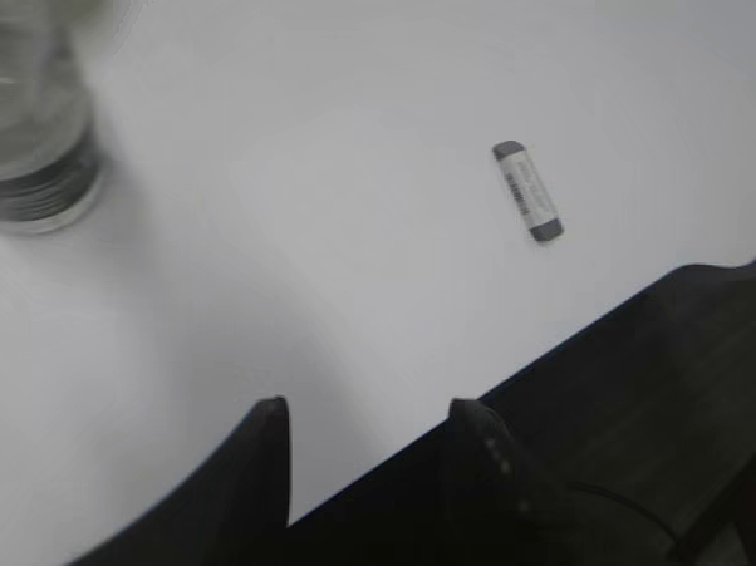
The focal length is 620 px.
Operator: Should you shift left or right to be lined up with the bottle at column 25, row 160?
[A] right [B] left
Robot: B
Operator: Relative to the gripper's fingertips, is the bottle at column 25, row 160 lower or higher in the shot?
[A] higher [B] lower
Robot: A
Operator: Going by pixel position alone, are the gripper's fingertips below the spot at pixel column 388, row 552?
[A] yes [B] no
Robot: B
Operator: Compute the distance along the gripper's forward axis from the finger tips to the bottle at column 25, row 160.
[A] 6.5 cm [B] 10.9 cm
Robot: B
